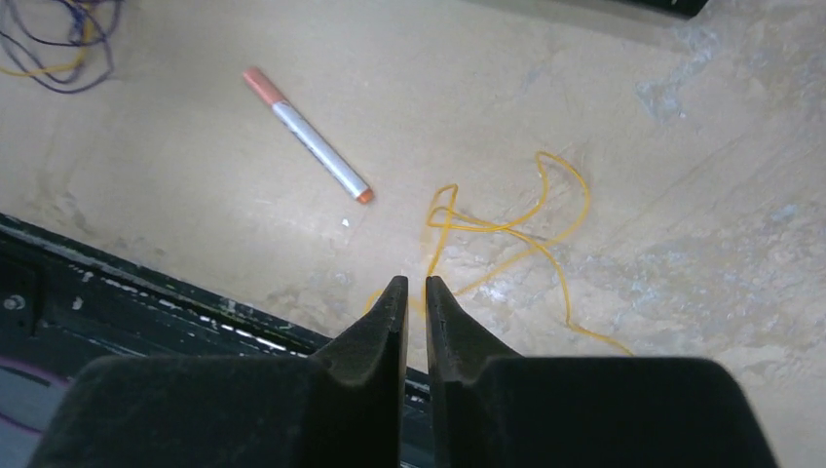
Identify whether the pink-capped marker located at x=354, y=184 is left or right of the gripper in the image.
left
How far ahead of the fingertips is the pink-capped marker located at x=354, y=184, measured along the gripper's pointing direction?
about 138 mm
